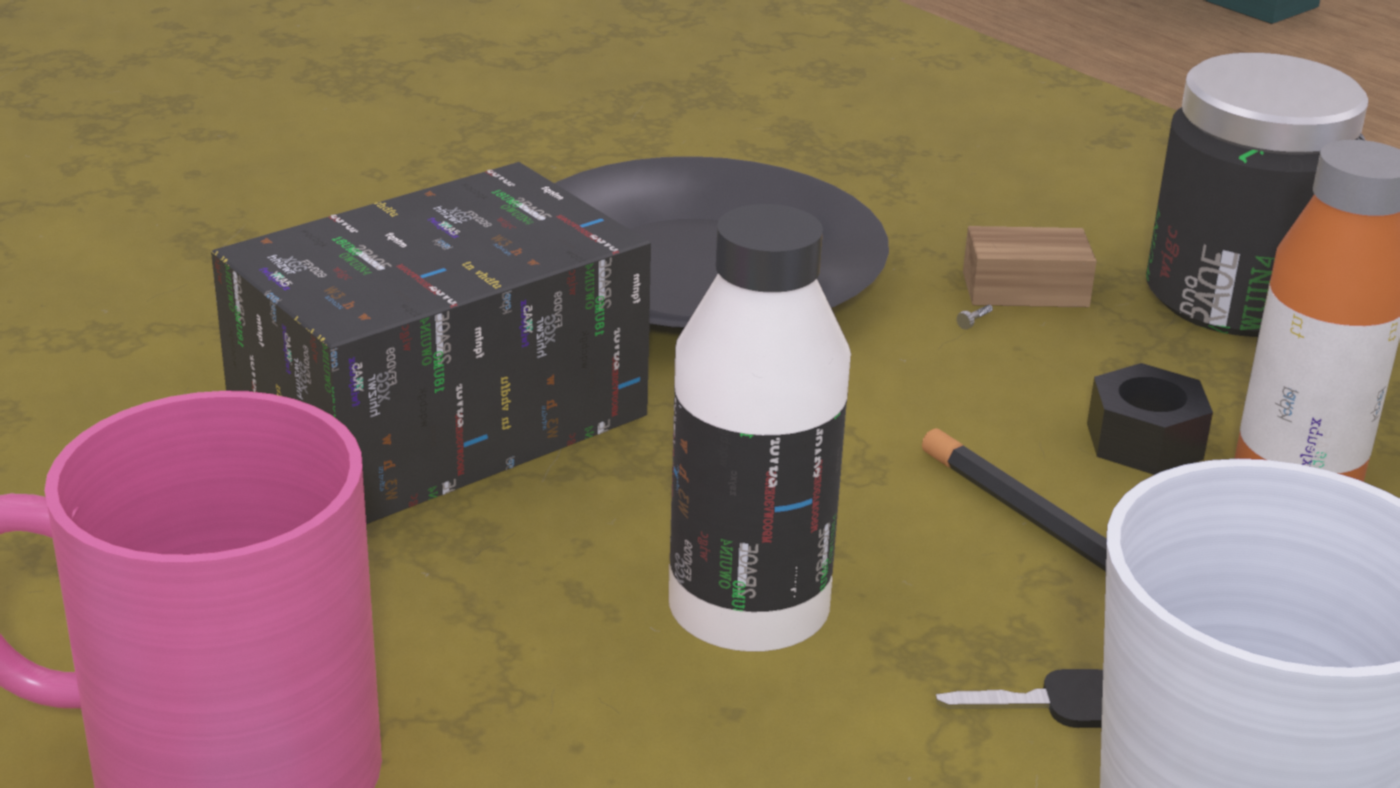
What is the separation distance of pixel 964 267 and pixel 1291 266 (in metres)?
0.19

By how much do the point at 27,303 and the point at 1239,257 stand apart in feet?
1.55

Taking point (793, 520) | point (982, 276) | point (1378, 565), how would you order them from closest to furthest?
point (1378, 565) → point (793, 520) → point (982, 276)

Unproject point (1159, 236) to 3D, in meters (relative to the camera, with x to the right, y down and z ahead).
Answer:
(0.184, -0.063, 0.796)

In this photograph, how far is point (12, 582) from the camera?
62.8cm

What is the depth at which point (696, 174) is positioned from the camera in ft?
2.85

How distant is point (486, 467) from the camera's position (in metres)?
0.68

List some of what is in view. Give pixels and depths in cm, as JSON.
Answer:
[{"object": "nut", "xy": [1149, 418], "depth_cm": 69.5}, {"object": "bolt", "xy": [969, 317], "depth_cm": 78.3}]

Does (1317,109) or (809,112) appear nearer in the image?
(1317,109)

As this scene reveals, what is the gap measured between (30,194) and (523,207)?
279mm

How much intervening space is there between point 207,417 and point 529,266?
157 mm

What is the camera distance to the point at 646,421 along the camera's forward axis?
2.368 feet

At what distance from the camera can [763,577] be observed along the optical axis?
1.955ft

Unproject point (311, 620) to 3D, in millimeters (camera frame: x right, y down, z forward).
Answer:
(-98, 57, 499)

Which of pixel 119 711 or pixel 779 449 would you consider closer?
pixel 119 711

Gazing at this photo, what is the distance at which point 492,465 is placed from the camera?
26.97 inches

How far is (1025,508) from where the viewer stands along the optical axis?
67.1 cm

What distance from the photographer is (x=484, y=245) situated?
26.78 inches
